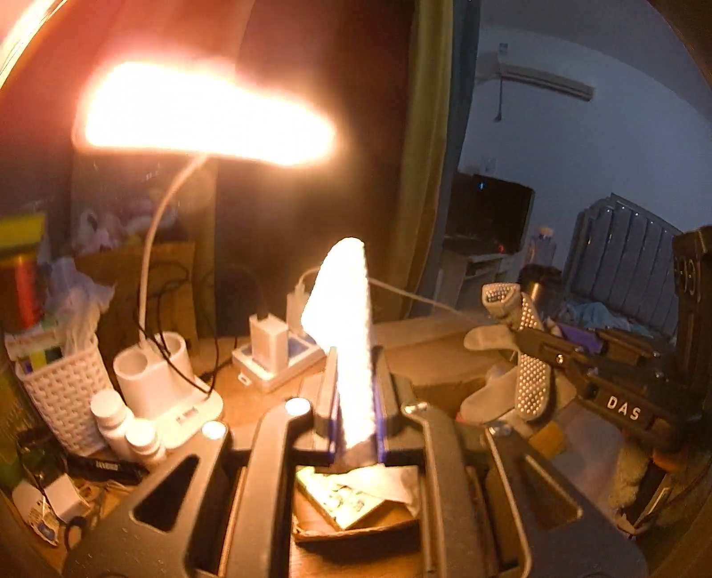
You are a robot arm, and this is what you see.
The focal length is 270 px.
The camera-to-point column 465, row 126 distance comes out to 132.6 cm.
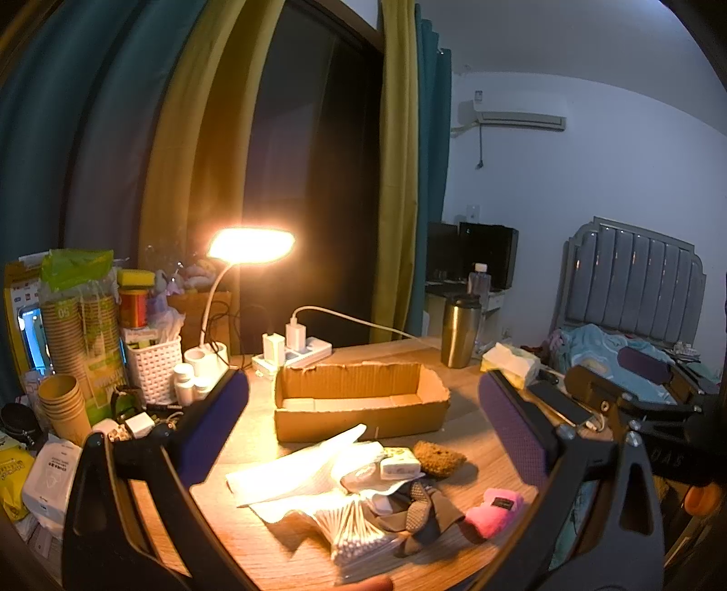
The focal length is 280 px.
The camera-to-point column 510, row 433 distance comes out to 7.7 cm.
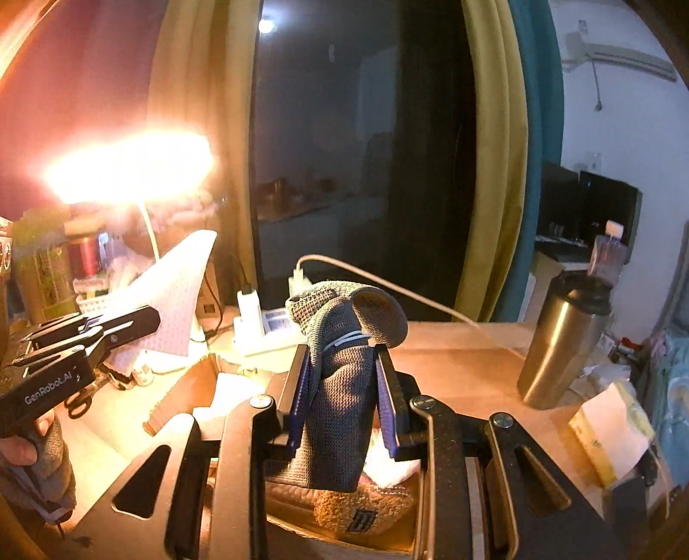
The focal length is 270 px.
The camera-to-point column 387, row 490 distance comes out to 15.1 cm.
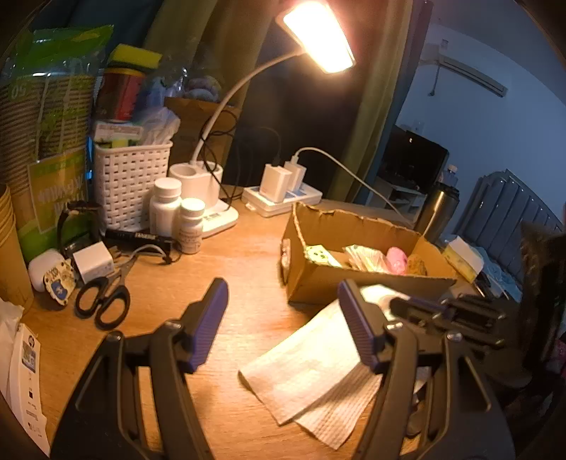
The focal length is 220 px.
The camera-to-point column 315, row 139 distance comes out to 89.3 cm.
